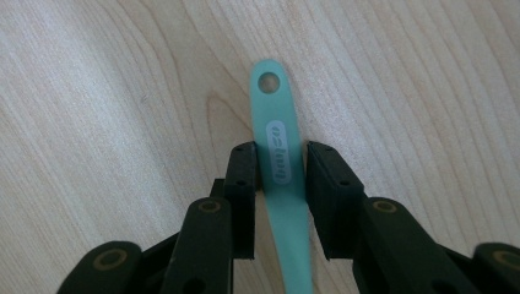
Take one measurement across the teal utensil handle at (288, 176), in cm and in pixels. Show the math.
Real size ≈ 1.4 cm
Edges: (263, 181), (303, 174)
Apparent size = √((303 − 263)² + (181 − 174)²) = 41 px
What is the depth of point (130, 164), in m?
0.11
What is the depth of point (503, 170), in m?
0.11
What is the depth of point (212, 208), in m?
0.07
